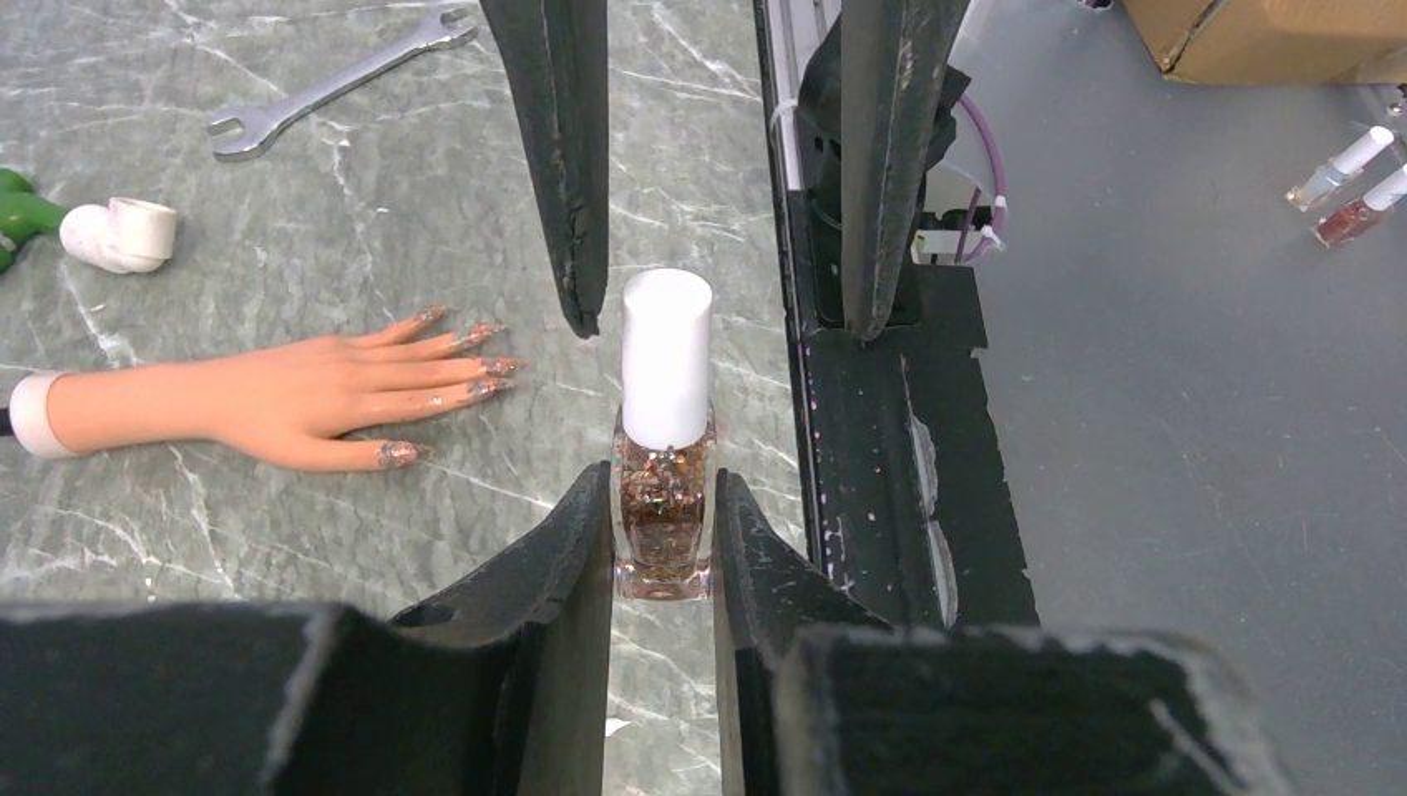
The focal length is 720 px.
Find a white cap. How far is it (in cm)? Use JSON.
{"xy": [666, 291], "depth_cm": 12.1}
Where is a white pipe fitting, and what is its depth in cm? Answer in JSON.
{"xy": [120, 236], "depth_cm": 44.2}
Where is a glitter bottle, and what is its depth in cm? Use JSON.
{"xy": [661, 465], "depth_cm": 13.3}
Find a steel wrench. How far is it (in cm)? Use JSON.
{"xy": [261, 120], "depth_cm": 53.1}
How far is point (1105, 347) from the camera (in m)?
0.48
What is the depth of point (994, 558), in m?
0.41
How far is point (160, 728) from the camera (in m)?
0.03
